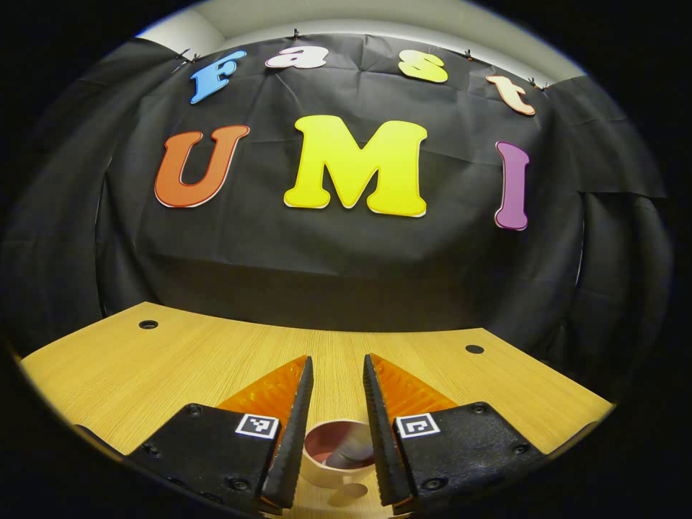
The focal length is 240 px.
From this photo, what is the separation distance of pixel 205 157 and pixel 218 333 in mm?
523

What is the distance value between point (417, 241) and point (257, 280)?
0.398 m

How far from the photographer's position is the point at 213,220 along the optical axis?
500 millimetres

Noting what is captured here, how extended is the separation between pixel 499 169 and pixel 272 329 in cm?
80.8

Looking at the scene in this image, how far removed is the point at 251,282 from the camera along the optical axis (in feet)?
1.692

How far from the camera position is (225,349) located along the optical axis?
1.233 ft

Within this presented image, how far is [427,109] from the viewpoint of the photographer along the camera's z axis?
1.725 feet

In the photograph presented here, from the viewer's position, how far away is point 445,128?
532 millimetres

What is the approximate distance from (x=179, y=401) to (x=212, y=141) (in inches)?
27.27

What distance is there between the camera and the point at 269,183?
20.20 inches

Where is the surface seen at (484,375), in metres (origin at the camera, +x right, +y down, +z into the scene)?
(0.284, 0.266, 0.349)

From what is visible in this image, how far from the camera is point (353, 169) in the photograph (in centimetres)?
52.3

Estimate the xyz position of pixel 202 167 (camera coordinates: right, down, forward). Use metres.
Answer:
(-0.389, -0.288, 0.495)

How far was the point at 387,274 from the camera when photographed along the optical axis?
1.785ft

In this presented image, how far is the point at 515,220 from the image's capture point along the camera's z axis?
533mm

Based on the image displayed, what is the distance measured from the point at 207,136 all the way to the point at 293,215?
404 mm

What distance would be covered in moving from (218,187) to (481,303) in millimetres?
801

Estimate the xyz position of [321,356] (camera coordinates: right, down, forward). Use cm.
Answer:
(-4.7, 21.5, 41.2)
